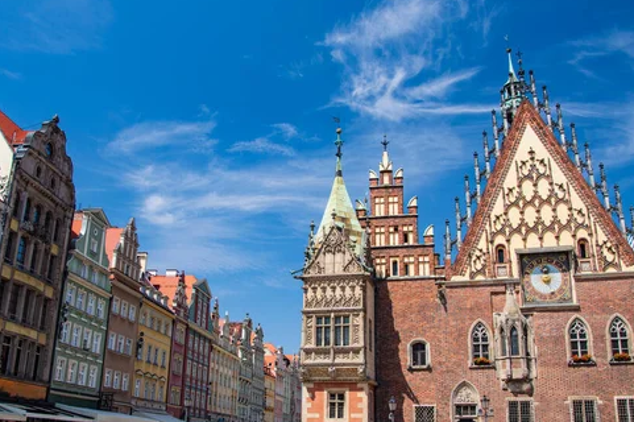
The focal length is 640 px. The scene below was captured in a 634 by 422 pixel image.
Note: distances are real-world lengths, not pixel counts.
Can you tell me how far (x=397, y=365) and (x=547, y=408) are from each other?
805 centimetres

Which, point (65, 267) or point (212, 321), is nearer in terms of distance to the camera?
point (65, 267)

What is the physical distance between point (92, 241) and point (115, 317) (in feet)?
20.9

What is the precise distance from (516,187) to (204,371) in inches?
1705

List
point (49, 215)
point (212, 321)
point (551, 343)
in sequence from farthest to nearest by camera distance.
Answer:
point (212, 321)
point (49, 215)
point (551, 343)

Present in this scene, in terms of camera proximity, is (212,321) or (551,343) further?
(212,321)

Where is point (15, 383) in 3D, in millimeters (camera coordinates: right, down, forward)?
(-16971, 9675, 35437)

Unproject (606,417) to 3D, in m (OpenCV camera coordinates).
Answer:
(14.58, 10.38, 32.55)

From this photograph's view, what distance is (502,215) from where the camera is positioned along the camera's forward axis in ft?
122

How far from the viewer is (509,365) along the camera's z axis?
3390cm

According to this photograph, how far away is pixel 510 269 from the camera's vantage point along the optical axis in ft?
119

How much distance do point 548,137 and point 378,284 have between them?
13.2 metres

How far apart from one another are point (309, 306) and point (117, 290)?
19594 millimetres

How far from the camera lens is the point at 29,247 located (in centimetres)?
3800

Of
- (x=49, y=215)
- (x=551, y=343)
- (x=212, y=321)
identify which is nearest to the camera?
(x=551, y=343)

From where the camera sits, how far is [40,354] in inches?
1524

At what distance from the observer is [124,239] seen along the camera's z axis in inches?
1977

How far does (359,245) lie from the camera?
37.8 metres

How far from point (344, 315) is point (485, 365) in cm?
803

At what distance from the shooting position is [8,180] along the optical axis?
35.7 meters

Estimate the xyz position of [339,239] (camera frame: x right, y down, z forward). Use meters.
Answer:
(1.30, 1.65, 37.28)

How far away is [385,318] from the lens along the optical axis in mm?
37250
